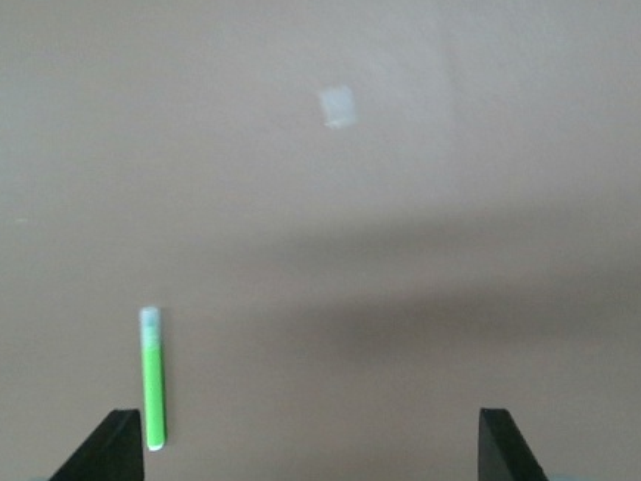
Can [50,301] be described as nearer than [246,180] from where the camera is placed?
No

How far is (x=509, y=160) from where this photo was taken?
450 mm

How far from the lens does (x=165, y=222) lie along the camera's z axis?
502 mm

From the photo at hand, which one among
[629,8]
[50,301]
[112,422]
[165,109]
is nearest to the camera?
[112,422]

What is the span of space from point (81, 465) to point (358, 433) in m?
0.414

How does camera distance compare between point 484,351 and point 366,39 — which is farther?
point 484,351

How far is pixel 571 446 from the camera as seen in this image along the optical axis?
487mm

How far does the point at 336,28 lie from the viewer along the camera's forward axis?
45.1 cm

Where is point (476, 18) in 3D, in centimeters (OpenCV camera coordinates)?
(12.3, -17.5, 43.3)

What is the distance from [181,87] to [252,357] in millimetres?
241

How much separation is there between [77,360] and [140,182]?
0.179m

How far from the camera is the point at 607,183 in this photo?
442 millimetres

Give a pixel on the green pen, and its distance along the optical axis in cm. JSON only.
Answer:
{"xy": [152, 378], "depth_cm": 52.5}

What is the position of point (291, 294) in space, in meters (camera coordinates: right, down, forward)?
(-0.025, 0.045, 0.498)

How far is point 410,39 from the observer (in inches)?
17.47

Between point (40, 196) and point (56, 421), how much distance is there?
0.211 meters

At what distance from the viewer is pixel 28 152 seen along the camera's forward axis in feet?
1.670

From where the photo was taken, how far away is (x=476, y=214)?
0.462 meters
